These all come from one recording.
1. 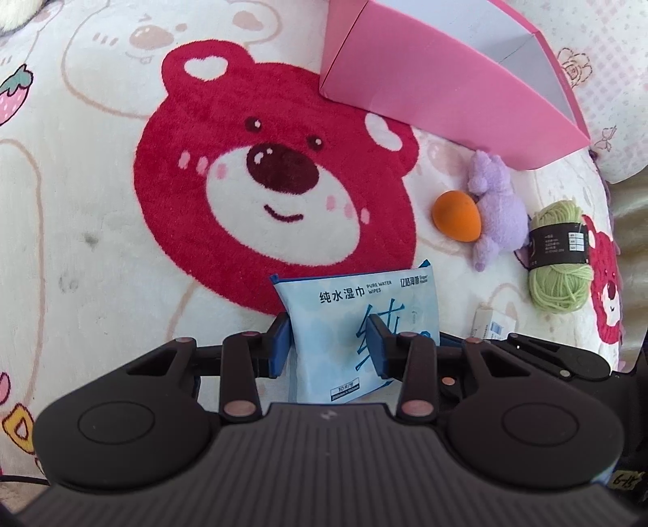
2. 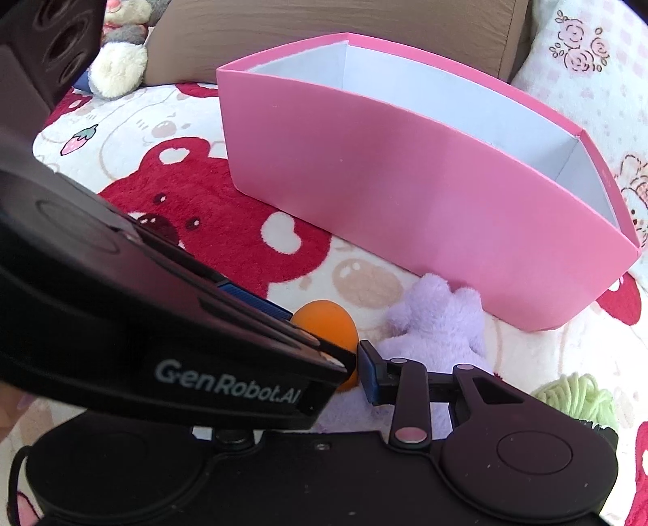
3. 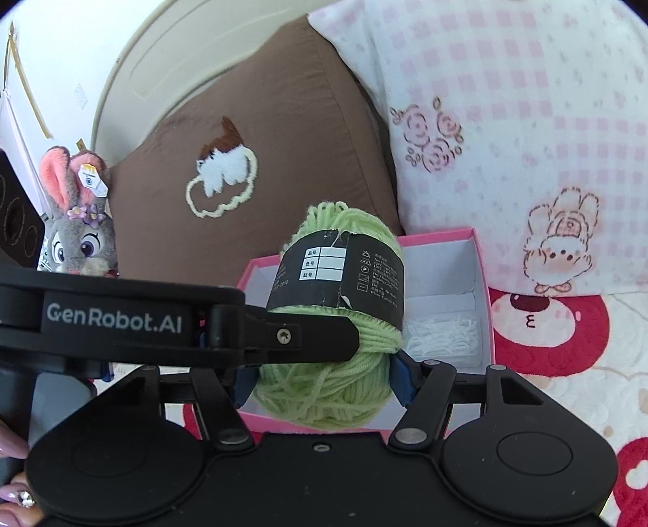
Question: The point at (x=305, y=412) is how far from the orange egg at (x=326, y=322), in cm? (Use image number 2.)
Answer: 8.1

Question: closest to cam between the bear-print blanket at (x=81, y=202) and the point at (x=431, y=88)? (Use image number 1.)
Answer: bear-print blanket at (x=81, y=202)

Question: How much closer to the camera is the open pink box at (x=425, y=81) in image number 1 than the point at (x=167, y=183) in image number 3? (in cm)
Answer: 22.6

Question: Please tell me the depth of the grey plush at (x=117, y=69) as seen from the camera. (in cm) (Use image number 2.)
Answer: 33.9

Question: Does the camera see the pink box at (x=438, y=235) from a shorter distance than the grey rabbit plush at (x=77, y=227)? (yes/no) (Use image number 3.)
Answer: Yes.

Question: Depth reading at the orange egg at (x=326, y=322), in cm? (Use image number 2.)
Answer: 14.8

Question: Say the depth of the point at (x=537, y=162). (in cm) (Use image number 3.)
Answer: 21.8

